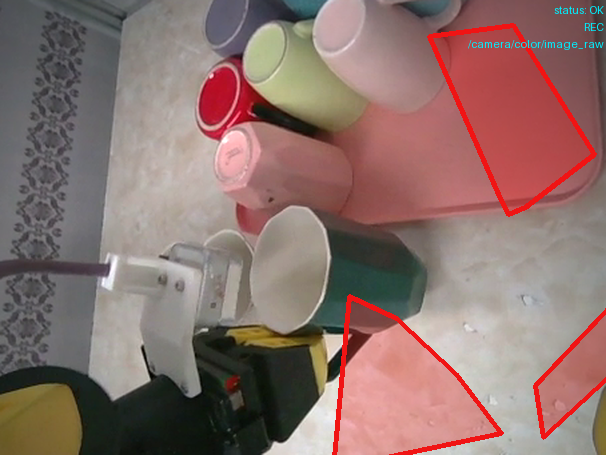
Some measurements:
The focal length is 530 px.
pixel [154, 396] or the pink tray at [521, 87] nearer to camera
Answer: Pretty sure it's pixel [154, 396].
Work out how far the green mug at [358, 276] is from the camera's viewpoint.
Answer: Roughly 34 centimetres from the viewpoint.
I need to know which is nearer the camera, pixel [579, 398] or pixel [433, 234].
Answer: Pixel [579, 398] is in front.
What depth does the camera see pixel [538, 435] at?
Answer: It's 35 centimetres away.
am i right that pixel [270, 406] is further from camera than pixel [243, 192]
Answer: no
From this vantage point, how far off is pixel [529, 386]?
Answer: It's roughly 36 centimetres from the lens.
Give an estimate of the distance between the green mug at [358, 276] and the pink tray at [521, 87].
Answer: Somewhere around 20 centimetres.
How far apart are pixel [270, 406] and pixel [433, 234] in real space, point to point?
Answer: Straight line: 20 centimetres.
